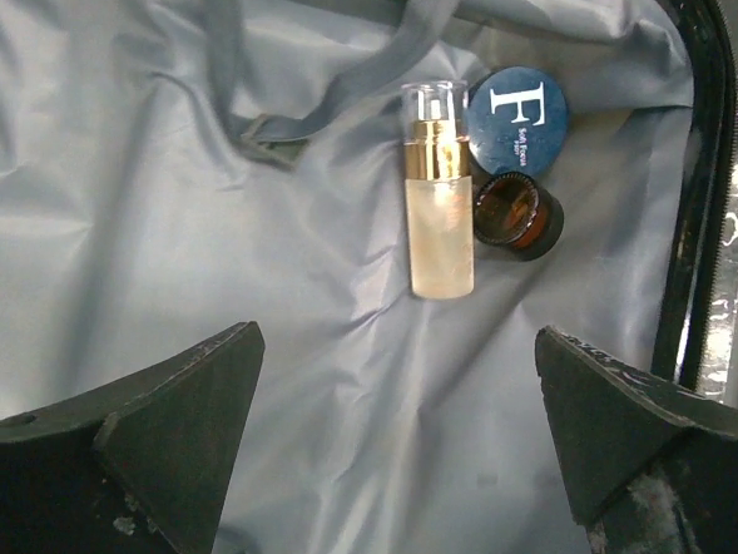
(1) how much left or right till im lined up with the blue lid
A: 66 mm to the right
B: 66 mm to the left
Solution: A: 66 mm to the right
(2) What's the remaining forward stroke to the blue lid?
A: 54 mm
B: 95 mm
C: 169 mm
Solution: C: 169 mm
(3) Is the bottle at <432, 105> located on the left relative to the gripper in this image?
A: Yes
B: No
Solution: B: No
